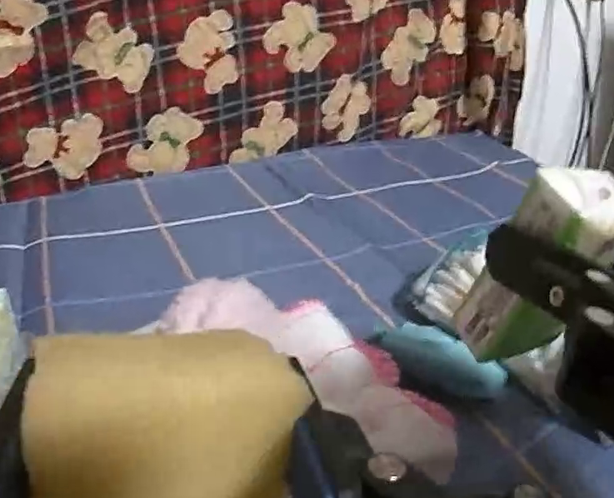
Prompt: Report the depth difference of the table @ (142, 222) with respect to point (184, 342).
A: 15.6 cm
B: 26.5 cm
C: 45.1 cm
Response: B

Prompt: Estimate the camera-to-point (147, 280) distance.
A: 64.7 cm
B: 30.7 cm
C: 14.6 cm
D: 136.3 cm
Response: B

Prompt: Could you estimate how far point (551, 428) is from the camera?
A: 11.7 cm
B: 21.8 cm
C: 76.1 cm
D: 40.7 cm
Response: B

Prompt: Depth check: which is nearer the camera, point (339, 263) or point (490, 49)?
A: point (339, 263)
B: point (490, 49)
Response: A

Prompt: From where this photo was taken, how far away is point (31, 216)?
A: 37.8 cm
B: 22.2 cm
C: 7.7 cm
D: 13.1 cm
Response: A

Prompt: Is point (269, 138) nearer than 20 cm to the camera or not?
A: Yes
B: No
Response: B

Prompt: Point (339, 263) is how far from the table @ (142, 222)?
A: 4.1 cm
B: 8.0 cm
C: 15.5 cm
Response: C

